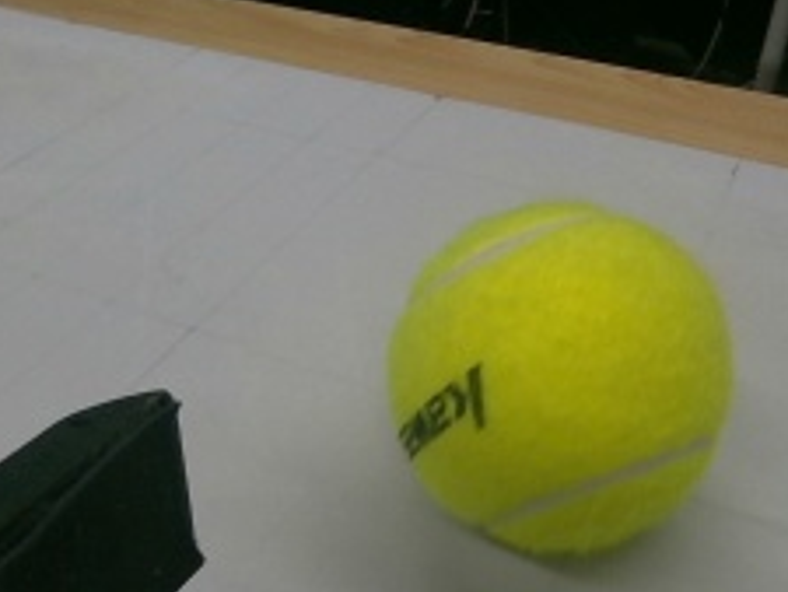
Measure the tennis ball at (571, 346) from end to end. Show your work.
Actual size ≈ 6.2 cm
Endpoints: (494, 535), (625, 218)
Size in the image = √((625 − 494)² + (535 − 218)²) = 343 px
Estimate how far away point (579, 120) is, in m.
0.309
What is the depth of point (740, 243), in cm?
23.7
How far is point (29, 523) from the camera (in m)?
0.063
